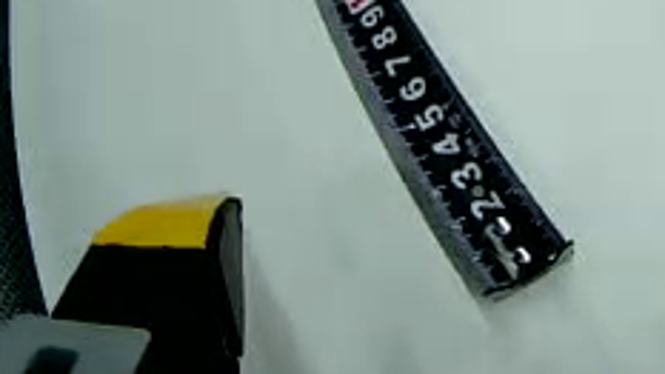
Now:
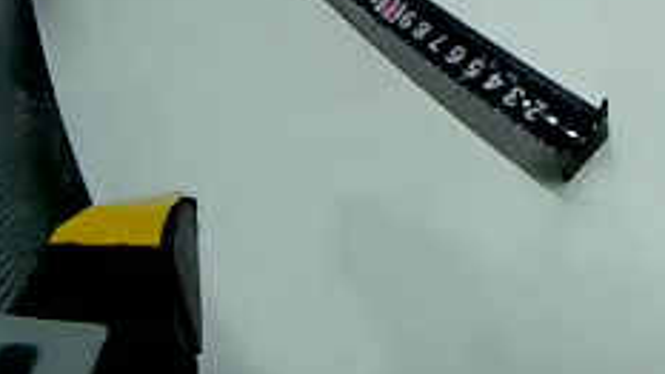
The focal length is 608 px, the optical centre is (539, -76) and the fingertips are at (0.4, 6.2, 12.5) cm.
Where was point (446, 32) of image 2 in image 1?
[410, 52]
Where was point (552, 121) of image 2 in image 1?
[503, 226]
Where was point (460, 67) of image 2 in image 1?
[414, 109]
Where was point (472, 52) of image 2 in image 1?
[432, 93]
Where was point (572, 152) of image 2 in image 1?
[518, 272]
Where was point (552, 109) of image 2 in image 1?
[507, 211]
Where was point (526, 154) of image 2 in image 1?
[464, 247]
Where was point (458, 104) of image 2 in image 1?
[400, 159]
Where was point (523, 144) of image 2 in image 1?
[460, 247]
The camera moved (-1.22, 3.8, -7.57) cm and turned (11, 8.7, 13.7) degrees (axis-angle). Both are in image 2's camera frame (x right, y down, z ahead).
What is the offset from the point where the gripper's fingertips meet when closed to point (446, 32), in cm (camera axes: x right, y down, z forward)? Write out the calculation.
Match in image 1: (410, 52)
Lens distortion: small
Corrected for the turn = (410, 52) rotated by (-11, -8.7, -13.7) degrees = (351, 231)
Shift in y = 231 − 32 = 199 px
Pixels from centre = 231 − (-76) = 307 px
Depth = (focal length × move down − pixels from centre × move ahead) / shift = (608 × 3.8 − 307 × (-7.57)) / 199 = (2310.4 − (-2323.99)) / 199 = 4634.39 / 199 = 23.3 cm
Right of the camera = (x − centre x) × depth / focal length = (446 − 539) × 23.3 / 608 = -3.6 cm
Down from the camera = (y − centre y) × depth / focal length = (32 − (-76)) × 23.3 / 608 = 4.1 cm
Offset = (right, down, depth) − fingertips = (-3.6, 4.1, 23.3) − (0.4, 6.2, 12.5) = (-4.0, -2.1, 10.8) cm
Would the fingertips close on that exact spot? no
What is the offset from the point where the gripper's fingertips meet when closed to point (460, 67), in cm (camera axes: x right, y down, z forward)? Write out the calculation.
Match in image 1: (414, 109)
Lens distortion: small
Corrected for the turn = (414, 109) rotated by (-11, -8.7, -13.7) degrees = (368, 297)
Shift in y = 297 − 67 = 230 px
Pixels from centre = 297 − (-76) = 373 px
Depth = (focal length × move down − pixels from centre × move ahead) / shift = (608 × 3.8 − 373 × (-7.57)) / 230 = (2310.4 − (-2823.61)) / 230 = 5134.01 / 230 = 22.3 cm
Right of the camera ≈ -3.0 cm
Down from the camera ≈ 5.4 cm
Offset = (right, down, depth) − fingertips = (-3.0, 5.4, 22.3) − (0.4, 6.2, 12.5) = (-3.4, -0.8, 9.8) cm
Would the fingertips close on that exact spot? no
